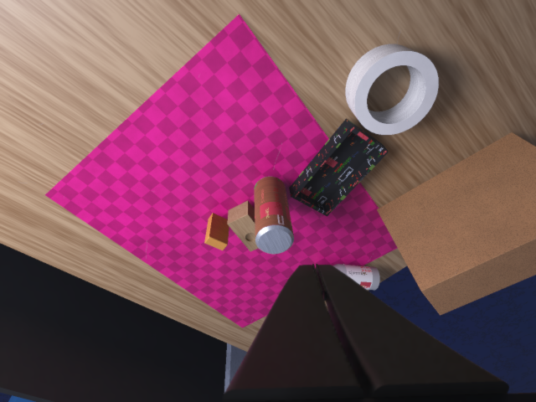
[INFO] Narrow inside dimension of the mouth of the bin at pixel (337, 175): 6.4 cm
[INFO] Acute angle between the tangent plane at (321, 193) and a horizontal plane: 0 deg
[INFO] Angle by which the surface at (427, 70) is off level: 0 deg
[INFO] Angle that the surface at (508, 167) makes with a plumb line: 0 deg
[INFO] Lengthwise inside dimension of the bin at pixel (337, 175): 13.3 cm
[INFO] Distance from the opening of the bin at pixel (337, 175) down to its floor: 2.1 cm
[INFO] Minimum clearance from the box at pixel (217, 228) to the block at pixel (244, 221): 1.1 cm
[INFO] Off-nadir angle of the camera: 35 deg
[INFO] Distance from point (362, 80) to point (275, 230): 22.1 cm
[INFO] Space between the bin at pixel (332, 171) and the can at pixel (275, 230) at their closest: 0.7 cm
